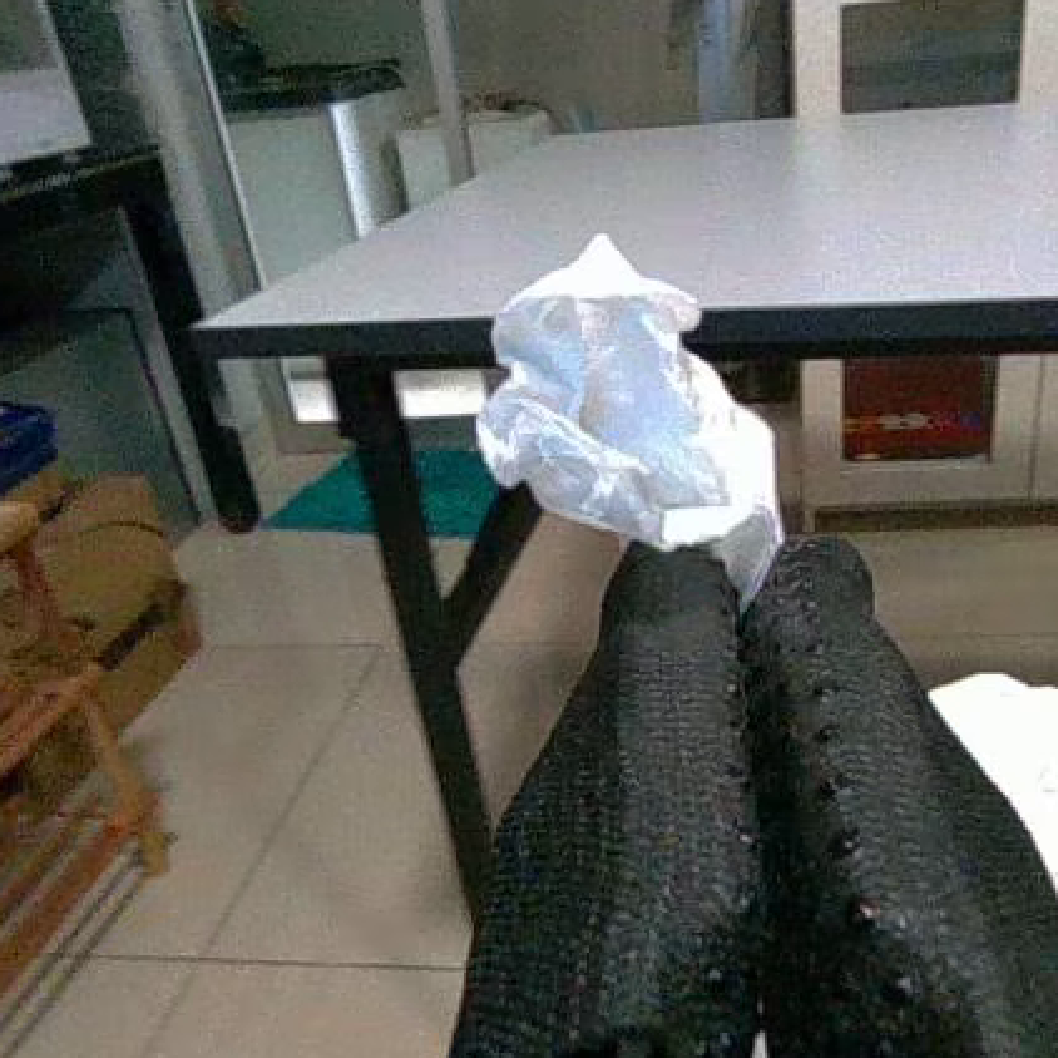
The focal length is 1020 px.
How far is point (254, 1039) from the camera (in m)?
0.92
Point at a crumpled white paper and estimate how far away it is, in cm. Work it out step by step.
Pixel: (612, 412)
Edges: (493, 327), (775, 484)
Span in the image = sqrt((775 - 493)^2 + (484 - 327)^2) = 323 px
True span: about 3.2 cm
Distance = focal length * true span / span in the image = 1020 * 3.2 / 323 = 10.1 cm
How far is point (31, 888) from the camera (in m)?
1.06
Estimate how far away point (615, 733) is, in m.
0.06
